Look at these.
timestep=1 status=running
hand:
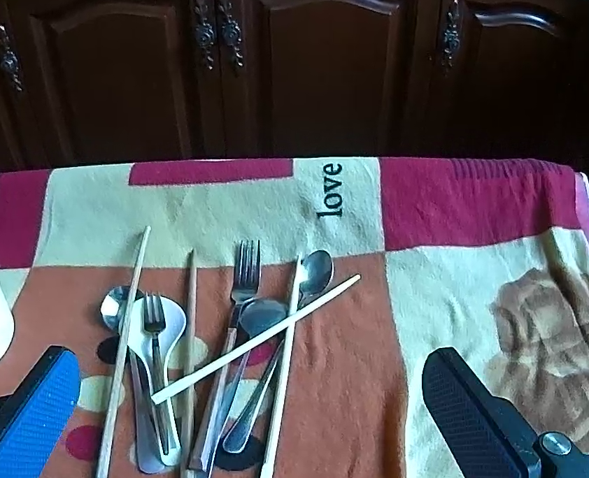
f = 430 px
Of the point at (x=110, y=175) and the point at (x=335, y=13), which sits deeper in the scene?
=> That would be the point at (x=335, y=13).
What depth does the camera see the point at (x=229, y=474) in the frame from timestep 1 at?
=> Around 24.4 cm.
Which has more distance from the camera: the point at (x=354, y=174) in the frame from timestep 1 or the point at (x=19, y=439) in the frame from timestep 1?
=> The point at (x=354, y=174) in the frame from timestep 1 sits farther back.
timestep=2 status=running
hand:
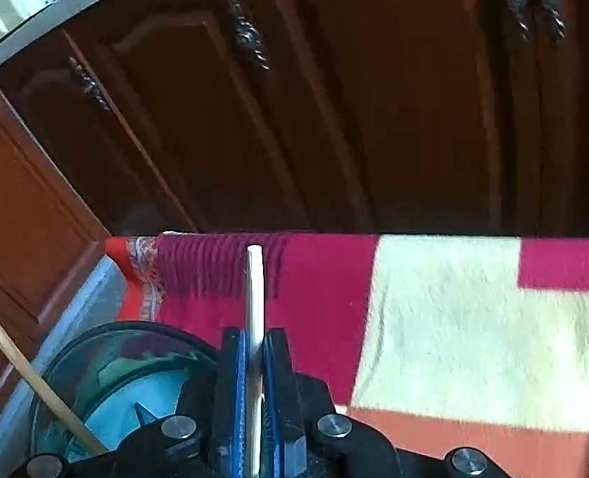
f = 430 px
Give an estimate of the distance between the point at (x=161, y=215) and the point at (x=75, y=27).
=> 54.8 cm
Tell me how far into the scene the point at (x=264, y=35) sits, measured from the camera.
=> Around 60.9 cm.
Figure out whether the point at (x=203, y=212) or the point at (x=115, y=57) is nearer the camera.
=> The point at (x=115, y=57) is nearer the lens.
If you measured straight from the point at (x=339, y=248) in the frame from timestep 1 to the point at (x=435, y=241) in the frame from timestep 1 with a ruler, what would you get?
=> Best guess: 9.3 cm.
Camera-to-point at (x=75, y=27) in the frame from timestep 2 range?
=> Maybe 68.8 cm.
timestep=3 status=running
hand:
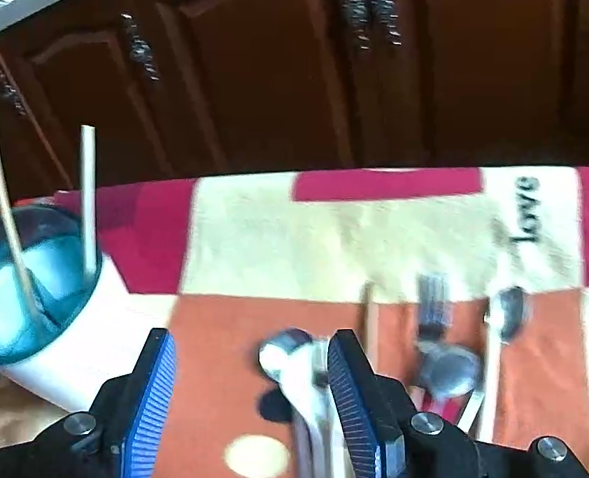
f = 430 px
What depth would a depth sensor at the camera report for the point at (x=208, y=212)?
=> I'd estimate 38.6 cm.
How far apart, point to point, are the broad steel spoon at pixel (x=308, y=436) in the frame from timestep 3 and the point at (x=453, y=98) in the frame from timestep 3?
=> About 61.3 cm.
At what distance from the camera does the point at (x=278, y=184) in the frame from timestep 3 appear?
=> 37.4 cm or so.
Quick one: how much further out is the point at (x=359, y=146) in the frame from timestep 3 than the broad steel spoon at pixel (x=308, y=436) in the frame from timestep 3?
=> It's 53.2 cm deeper.
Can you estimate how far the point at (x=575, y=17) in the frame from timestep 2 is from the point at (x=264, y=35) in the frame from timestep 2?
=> Best guess: 45.5 cm.
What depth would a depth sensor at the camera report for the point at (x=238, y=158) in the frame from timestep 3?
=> Approximately 87.3 cm.
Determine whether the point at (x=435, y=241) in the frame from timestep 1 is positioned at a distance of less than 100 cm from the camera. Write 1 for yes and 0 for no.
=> 1
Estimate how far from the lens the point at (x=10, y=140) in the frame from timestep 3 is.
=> 94.4 cm, roughly.
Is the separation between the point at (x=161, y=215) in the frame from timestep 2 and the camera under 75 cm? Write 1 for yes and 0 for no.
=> 0
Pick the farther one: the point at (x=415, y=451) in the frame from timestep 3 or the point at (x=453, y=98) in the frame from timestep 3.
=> The point at (x=453, y=98) in the frame from timestep 3 is farther.
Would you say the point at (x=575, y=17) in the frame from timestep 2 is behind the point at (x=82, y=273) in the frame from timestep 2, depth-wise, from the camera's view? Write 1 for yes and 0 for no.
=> 0
